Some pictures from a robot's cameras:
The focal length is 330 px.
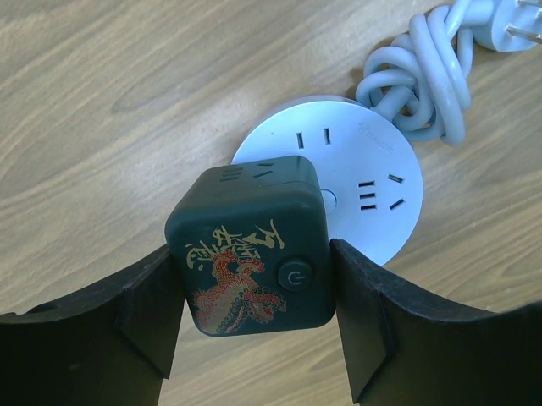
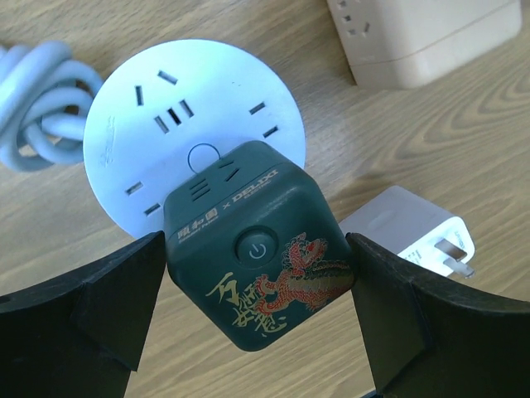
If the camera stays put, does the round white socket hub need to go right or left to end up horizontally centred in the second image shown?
right

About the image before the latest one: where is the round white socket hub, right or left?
right

